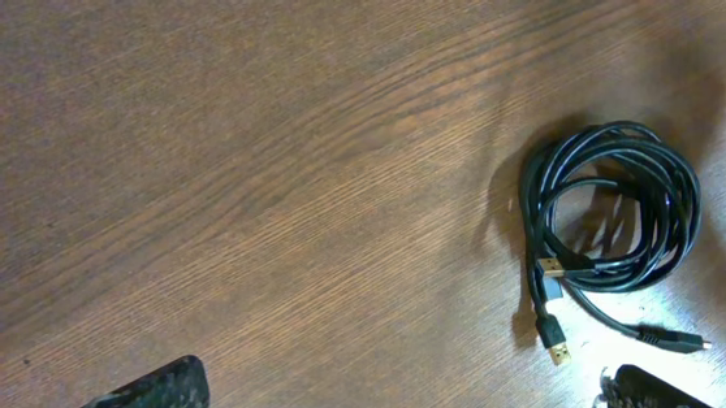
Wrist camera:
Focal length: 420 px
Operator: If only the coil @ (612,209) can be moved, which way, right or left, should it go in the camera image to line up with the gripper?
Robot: Left
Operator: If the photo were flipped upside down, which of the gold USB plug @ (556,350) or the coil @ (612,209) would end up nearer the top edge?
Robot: The gold USB plug
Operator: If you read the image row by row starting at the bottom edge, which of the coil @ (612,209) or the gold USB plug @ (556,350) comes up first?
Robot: The gold USB plug
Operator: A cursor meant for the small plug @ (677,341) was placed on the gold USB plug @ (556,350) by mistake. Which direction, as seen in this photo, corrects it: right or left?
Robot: Right
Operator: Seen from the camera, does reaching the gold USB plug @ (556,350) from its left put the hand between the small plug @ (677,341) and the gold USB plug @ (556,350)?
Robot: No
